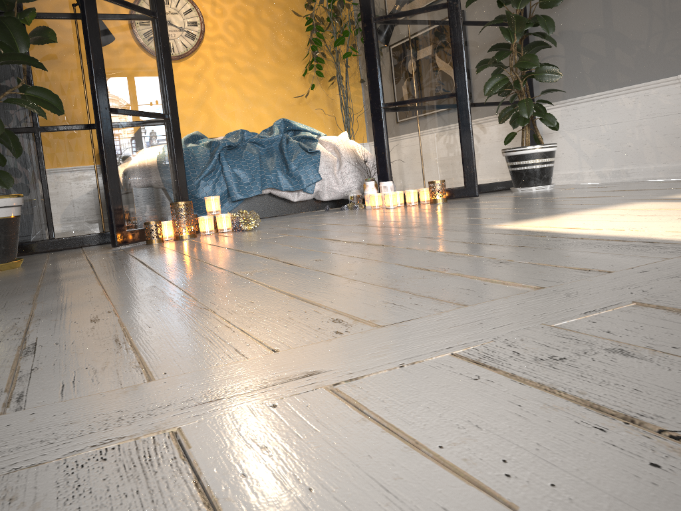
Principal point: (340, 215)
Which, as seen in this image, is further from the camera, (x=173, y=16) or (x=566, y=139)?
(x=173, y=16)

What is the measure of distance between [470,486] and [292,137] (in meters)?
4.17

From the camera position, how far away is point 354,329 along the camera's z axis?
0.85 m

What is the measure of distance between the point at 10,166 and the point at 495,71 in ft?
9.94

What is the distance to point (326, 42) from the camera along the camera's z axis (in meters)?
6.62

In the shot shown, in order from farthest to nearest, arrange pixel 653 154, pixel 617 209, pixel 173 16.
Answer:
pixel 173 16, pixel 653 154, pixel 617 209

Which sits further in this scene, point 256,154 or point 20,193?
point 256,154

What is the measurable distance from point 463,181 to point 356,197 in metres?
0.73

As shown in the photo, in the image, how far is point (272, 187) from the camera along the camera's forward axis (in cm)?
399

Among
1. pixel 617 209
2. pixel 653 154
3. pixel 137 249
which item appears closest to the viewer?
pixel 617 209

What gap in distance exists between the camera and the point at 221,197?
3.84m

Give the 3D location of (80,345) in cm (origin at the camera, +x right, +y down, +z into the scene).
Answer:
(-41, 20, 92)

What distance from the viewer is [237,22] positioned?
618 centimetres

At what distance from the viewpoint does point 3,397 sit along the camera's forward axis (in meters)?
0.71

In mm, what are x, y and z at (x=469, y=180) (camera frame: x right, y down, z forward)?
(809, -217, 3697)

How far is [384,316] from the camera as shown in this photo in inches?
35.4

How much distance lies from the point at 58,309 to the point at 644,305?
113cm

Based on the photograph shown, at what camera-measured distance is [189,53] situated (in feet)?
19.4

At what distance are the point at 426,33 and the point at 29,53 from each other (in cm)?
227

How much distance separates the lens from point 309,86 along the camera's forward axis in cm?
653

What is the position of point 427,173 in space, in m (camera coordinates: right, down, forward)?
(0.56, -0.27, 3.79)

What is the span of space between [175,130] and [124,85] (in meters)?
0.43

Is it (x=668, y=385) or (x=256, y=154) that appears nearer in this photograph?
(x=668, y=385)
